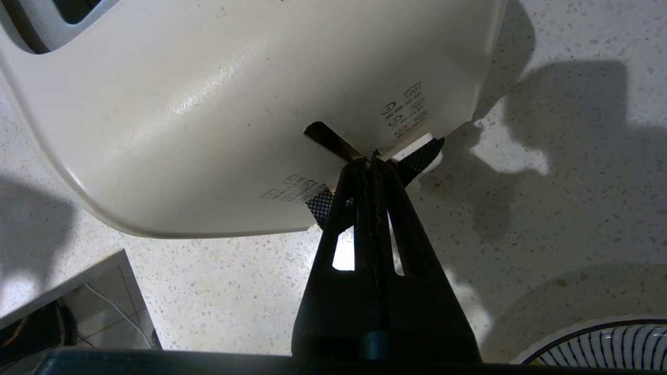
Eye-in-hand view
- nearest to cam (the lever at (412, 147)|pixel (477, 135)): The lever at (412, 147).
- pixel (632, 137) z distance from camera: 19.1 centimetres.
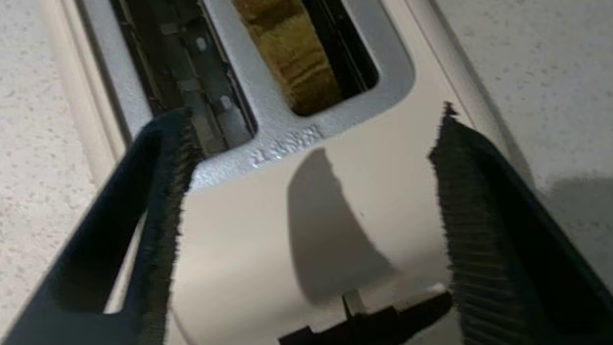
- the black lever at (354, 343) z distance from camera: 18.0 centimetres.
